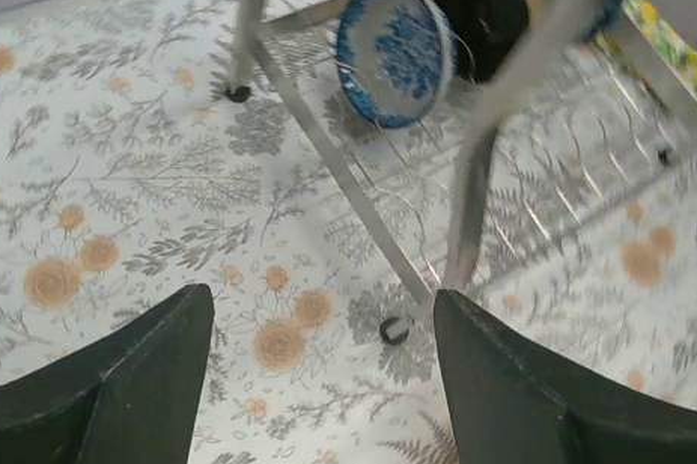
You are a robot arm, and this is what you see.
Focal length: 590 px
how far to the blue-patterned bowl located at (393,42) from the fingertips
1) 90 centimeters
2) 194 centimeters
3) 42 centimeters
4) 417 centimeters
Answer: 3)
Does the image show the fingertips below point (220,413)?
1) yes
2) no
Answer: 2)
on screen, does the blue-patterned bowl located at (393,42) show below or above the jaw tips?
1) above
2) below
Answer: 1)
